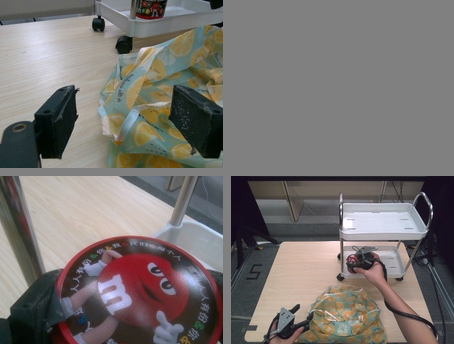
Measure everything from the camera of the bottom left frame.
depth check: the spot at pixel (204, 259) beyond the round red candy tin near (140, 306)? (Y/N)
Y
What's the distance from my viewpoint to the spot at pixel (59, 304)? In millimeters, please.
75 millimeters
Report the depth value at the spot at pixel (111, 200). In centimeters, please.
38.7 centimeters
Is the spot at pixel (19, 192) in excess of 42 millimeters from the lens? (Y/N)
Y
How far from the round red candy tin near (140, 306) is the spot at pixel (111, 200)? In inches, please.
13.3 inches
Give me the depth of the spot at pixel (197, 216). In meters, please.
1.454 meters
